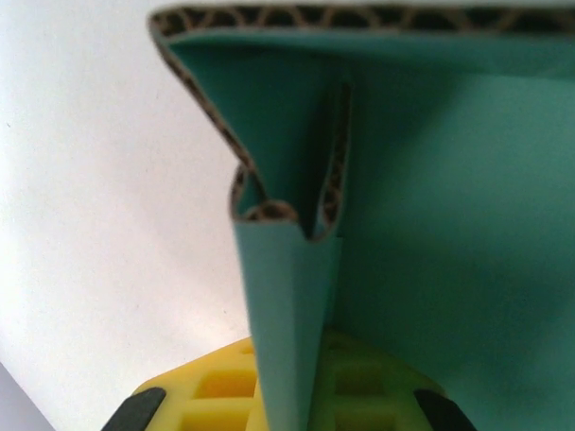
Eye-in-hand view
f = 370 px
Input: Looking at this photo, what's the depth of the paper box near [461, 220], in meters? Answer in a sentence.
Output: The camera is 0.065 m from the paper box near [461, 220].
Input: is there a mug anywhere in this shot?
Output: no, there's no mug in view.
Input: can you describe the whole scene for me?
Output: a piece of teal corrugated cardboard, which looks like part of a box, fills much of the view, with its brown wavy edges showing. behind it is a plain white surface. yellow gripper fingers with dark tips poke in from the bottom, one on each side of a folded cardboard flap.
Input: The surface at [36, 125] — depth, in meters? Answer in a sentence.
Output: I'd estimate 0.138 m.
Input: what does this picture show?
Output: it's a close-up of folded teal corrugated cardboard between yellow gripper fingers, over a white surface.
